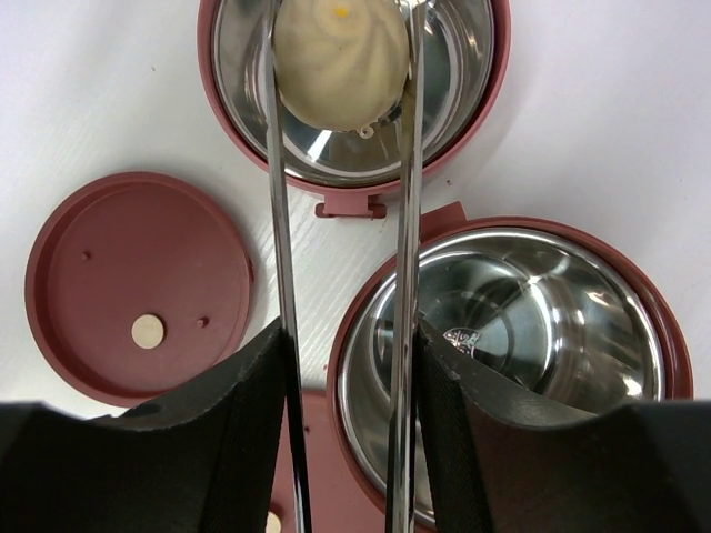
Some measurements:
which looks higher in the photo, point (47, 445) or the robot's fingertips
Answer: In the photo, the robot's fingertips appear higher than point (47, 445).
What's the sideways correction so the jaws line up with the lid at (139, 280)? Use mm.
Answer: It comes to 132 millimetres left.
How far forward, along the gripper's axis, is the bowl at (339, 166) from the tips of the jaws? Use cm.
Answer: 13.2 centimetres ahead.
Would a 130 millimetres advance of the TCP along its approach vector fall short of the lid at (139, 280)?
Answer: No
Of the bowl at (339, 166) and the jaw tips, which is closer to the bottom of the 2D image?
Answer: The jaw tips are nearer the bottom of the 2D image than the bowl at (339, 166).
